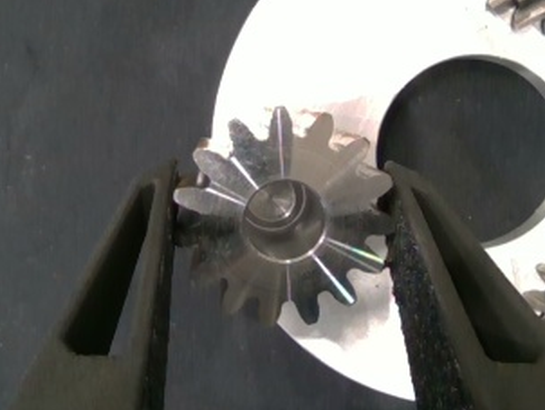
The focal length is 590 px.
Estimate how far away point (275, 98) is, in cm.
15.5
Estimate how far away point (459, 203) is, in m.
0.16
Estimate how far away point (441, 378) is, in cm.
8.6
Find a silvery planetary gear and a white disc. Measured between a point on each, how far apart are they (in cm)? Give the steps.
Silvery planetary gear: at (284, 197), depth ≈ 11.4 cm
White disc: at (370, 11), depth ≈ 15.2 cm
Gap in the image plane ≈ 5.5 cm
Depth gap = 15.2 - 11.4 = 3.8 cm
Straight-line distance = √(gap in the image plane² + depth gap²) = √(5.5² + 3.8²) = 6.7 cm
